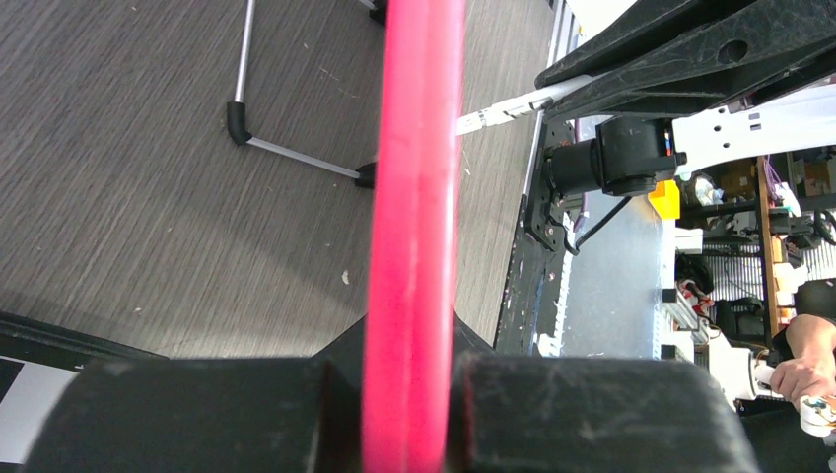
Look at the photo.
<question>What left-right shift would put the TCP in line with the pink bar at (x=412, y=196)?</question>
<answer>Right: 0.2 centimetres.</answer>
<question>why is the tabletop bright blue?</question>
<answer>it isn't blue, it's a greyish-brown surface with a streaky wood-like grain.</answer>
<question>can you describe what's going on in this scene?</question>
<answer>a black gripper is holding a long pinkish-red bar up close over a grey-brown wood-grain table, with thin metal rods joined by black corners lying on it. another black gripper on the right holds a thin white strip with dark markings. beyond the table there's a cluttered workspace with shelves, and someone's hand is visible at the right edge.</answer>
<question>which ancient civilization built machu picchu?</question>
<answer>machu picchu was built by the inca in the 15th century.</answer>
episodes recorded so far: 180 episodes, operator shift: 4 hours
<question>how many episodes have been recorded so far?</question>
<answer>180 episodes</answer>
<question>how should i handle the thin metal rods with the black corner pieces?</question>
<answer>pick them up gently and avoid bending the rods or pulling them out of the corner pieces.</answer>
